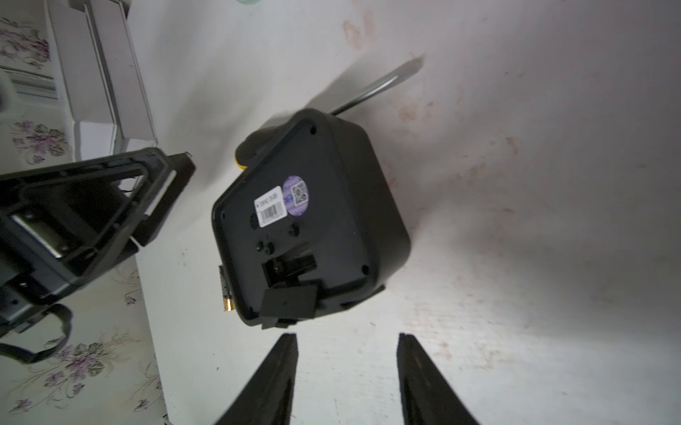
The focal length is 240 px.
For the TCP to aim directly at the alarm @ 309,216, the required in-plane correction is 1 inch to the left and 1 inch up.
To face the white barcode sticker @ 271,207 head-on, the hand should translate 2 inches to the left and 1 inch up.
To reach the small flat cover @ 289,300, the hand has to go left.
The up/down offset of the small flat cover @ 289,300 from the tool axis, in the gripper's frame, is 1 inch down.
